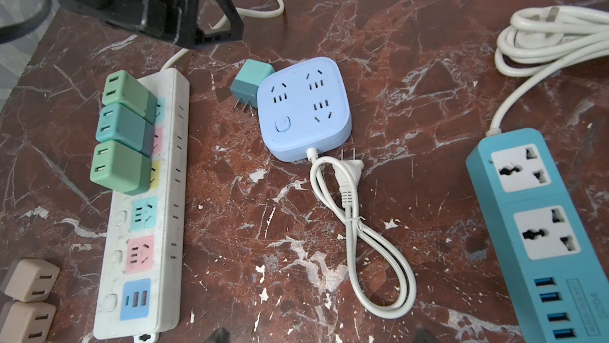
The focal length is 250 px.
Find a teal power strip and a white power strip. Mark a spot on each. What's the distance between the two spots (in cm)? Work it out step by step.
Teal power strip: pixel (540, 235), depth ~ 18.7 cm
White power strip: pixel (145, 219), depth ~ 27.5 cm
Offset in the image plane ~ 35.7 cm
Depth offset = 27.5 - 18.7 = 8.8 cm
Distance = sqrt(offset in the image plane**2 + depth offset**2) = sqrt(35.7**2 + 8.8**2) = 36.8 cm
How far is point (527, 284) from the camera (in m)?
0.180
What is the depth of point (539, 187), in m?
0.195
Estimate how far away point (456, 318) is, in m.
0.210
